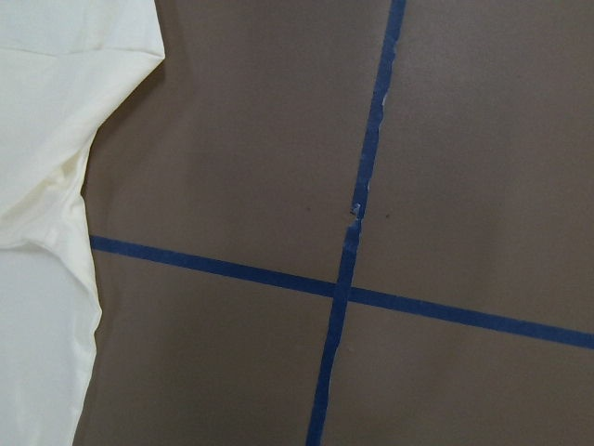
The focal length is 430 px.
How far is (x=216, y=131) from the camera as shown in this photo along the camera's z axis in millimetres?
311

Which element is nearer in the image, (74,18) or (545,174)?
(545,174)

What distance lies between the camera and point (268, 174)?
1.003 feet

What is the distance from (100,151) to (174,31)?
0.105 meters

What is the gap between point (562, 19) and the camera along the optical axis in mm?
293

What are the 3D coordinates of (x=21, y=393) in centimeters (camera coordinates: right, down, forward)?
(-20.1, 12.5, 31.1)

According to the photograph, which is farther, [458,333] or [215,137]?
[215,137]

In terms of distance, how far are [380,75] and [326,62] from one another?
4.0cm

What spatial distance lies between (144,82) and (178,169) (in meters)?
0.071

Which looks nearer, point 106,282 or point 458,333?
point 458,333

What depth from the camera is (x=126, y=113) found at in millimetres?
318

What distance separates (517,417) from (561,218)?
0.446 feet

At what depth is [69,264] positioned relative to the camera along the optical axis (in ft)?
1.010

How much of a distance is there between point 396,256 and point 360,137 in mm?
87

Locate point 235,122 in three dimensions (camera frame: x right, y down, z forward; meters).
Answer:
(-0.045, -0.072, 0.310)

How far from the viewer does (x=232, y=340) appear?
30.3cm

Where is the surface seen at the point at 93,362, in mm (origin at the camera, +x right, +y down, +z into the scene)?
(-148, 102, 309)

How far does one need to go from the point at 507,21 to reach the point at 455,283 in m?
0.184

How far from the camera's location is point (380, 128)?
0.300 m

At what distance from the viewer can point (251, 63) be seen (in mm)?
310

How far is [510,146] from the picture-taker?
29.2cm
